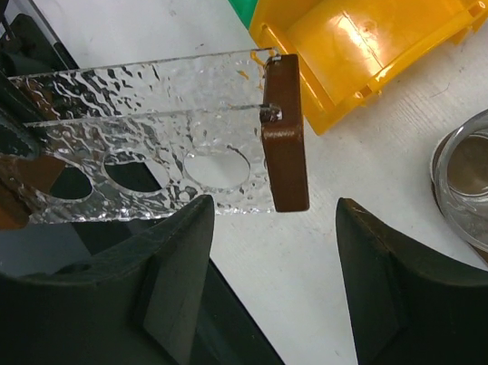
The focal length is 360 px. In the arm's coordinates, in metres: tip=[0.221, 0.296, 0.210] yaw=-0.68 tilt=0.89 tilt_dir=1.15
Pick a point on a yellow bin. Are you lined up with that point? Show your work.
Yellow bin: pixel (359, 10)
Going straight down, the gripper lands at: (296, 195)
Error right in the image ≈ 0.018 m
Error up in the image ≈ 0.155 m
Image right, in the arm's axes = (cos(yaw), sin(yaw)) = (cos(-0.68), sin(-0.68)) = (0.778, -0.629)
Image up, in the arm's axes = (-sin(yaw), cos(yaw)) = (0.629, 0.778)
Move = error right · image right + error up · image up = 0.018 · (0.778, -0.629) + 0.155 · (0.629, 0.778) = (0.111, 0.109) m
New position = tip + move = (0.221, 0.296) + (0.111, 0.109) = (0.332, 0.405) m
Length of the move = √(0.111² + 0.109²) = 0.156 m
Lined up (within 0.02 m)? 0.156 ≥ 0.02, so no
